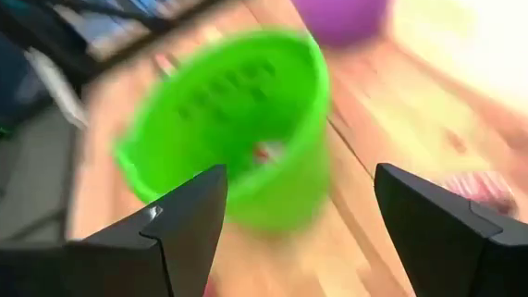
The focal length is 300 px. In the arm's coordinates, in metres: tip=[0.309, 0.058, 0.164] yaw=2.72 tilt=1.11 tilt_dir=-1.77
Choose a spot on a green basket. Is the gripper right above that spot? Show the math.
Green basket: at (228, 122)
Going straight down, the gripper lands at: (384, 285)
Gap right in the picture ≈ -0.118 m
Gap up in the picture ≈ 0.152 m
Picture right, in the arm's axes = (cos(yaw), sin(yaw)) = (cos(2.72), sin(2.72)) = (-0.912, 0.409)
Picture up, in the arm's axes = (-sin(yaw), cos(yaw)) = (-0.409, -0.912)
Move = gap right × picture right + gap up × picture up = -0.118 × (-0.912, 0.409) + 0.152 × (-0.409, -0.912) = (0.045, -0.187) m
New position = tip + move = (0.309, 0.058) + (0.045, -0.187) = (0.354, -0.129) m
Length of the move = √(0.045² + (-0.187)²) = 0.192 m
Lined up (within 0.02 m)? 0.192 ≥ 0.02, so no
